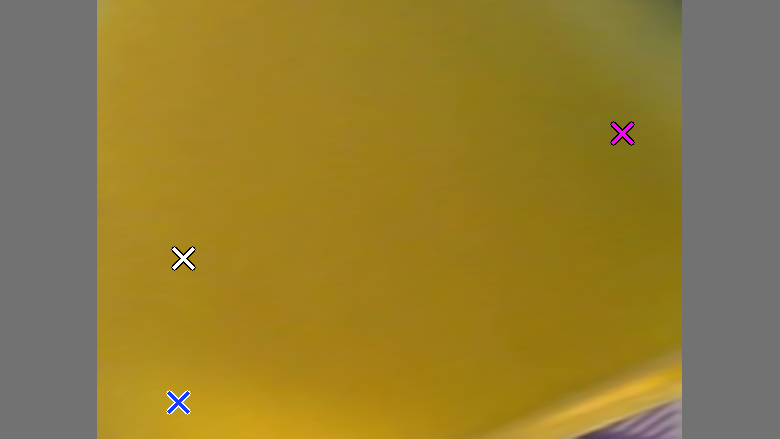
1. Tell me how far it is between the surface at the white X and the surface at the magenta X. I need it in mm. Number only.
18
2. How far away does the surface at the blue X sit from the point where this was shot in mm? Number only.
37
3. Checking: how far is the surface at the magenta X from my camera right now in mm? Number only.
28
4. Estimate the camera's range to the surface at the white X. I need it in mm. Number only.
36
